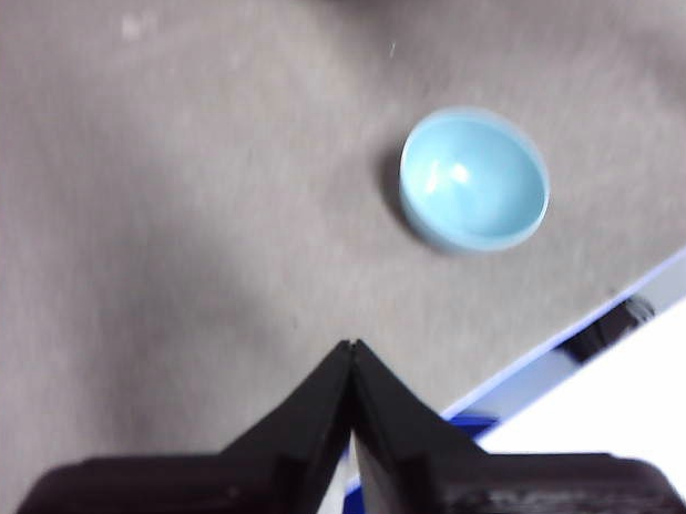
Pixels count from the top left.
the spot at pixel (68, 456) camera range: 0.320 m
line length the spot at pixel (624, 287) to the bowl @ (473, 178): 0.160 m
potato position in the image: Not found
